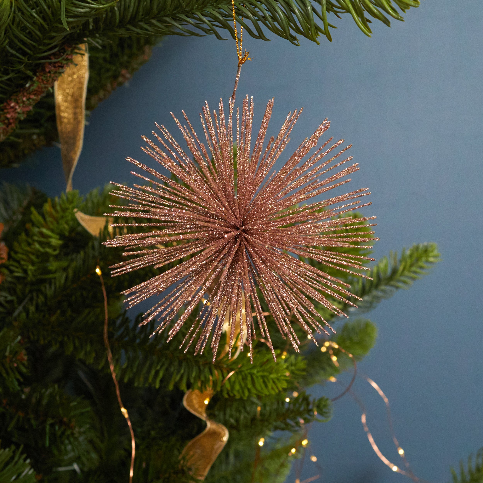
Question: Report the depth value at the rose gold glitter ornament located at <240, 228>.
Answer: About 28.4 cm.

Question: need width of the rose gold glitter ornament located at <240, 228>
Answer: About 11.5 cm.

